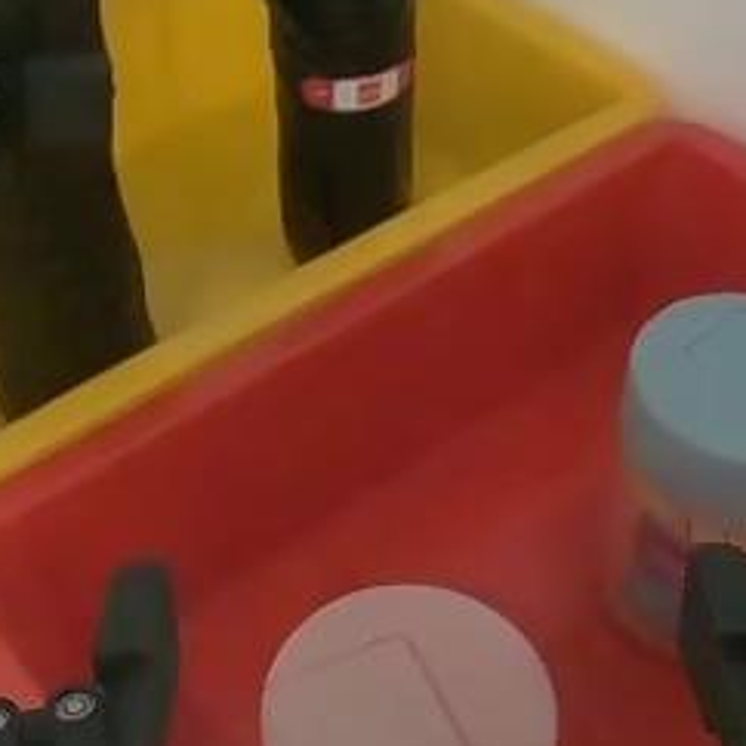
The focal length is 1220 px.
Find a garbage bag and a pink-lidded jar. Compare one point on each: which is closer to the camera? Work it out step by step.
Garbage bag: at (20, 168), depth ≈ 27.0 cm
Pink-lidded jar: at (411, 738), depth ≈ 19.4 cm
Compare the depths: 19.4 < 27.0
Closer to the camera: pink-lidded jar
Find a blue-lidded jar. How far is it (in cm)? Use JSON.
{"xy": [738, 430], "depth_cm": 24.0}
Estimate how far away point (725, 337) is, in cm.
25.7
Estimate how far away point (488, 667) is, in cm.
20.3
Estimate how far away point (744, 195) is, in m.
0.33
